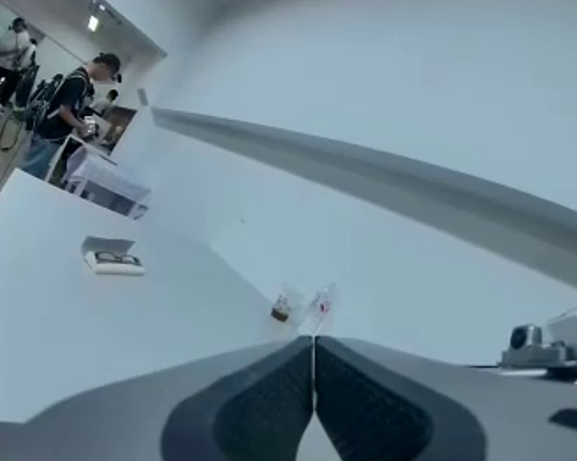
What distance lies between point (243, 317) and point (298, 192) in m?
0.633

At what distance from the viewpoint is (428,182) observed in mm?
889

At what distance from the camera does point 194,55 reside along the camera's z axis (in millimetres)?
2518

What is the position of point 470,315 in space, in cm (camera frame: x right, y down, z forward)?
(55.3, 27.5, 70.2)

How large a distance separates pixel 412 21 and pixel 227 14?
2.504 m

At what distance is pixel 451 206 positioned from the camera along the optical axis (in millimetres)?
824

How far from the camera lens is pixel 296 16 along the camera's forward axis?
1.606m

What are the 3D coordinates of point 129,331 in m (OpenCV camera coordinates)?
(-0.310, 0.201, 0.471)

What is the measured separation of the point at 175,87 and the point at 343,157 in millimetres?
2263

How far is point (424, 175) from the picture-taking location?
2.818 ft

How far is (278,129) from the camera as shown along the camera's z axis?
1.260m

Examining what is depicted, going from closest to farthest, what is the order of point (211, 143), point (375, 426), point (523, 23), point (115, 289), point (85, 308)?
point (375, 426) < point (85, 308) < point (115, 289) < point (523, 23) < point (211, 143)

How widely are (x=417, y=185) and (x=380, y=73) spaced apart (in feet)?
1.781

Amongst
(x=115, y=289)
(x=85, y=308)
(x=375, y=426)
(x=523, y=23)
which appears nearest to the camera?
(x=375, y=426)

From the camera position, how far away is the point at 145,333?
0.499 m

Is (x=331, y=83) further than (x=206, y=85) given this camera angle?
No

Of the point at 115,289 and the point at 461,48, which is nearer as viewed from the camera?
the point at 115,289

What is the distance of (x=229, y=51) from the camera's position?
1.989 m

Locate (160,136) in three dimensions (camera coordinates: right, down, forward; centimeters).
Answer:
(-133.1, -94.9, 251.2)

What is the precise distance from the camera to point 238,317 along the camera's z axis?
0.851 metres

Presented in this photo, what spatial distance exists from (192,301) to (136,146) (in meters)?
2.727

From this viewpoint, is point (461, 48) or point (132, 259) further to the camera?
point (461, 48)

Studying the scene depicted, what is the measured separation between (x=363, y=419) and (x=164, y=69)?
3.591 metres
